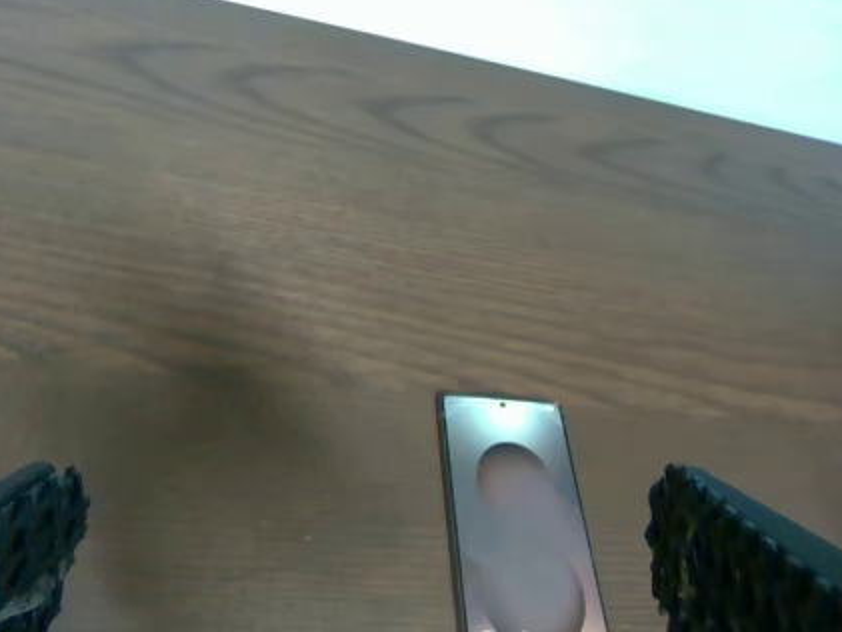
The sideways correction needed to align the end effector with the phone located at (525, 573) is 8 cm right.
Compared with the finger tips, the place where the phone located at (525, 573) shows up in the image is lower.
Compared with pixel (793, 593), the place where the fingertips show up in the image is higher.
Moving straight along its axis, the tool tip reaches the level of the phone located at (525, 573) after 16 cm.
